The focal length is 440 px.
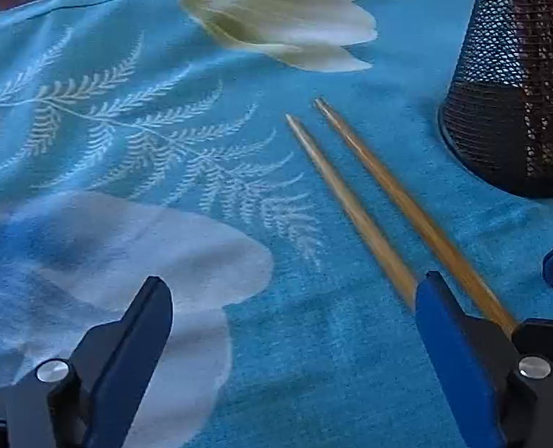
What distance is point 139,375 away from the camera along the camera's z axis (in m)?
0.09

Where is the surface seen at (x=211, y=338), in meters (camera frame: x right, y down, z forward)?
(-0.021, 0.037, 0.139)

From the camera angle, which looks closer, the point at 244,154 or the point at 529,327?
the point at 529,327

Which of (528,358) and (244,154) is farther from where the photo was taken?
(244,154)

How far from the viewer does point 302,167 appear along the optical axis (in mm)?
183

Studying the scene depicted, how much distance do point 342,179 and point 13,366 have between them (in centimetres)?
14.5

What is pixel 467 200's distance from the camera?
17.4cm

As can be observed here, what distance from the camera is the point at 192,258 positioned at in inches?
6.16

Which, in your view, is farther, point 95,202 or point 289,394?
point 95,202

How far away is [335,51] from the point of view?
0.23 m

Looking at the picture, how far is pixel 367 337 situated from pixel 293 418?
0.120 ft

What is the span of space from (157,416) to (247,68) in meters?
0.17

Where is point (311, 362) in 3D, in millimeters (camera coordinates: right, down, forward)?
(10, 44, 135)

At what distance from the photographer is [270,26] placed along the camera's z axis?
0.25 m

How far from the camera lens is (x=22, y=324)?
13.5 centimetres

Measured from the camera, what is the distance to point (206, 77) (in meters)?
0.22

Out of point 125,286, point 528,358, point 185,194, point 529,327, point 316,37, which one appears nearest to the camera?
point 528,358

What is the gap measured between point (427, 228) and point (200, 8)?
188 millimetres

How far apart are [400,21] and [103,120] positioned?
19.3 cm

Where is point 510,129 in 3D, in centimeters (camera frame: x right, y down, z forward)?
(9.7, -3.7, 16.3)

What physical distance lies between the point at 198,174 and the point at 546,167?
15.0cm

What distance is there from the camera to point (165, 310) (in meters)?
0.12

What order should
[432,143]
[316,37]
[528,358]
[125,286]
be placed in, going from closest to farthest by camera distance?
[528,358] → [125,286] → [432,143] → [316,37]
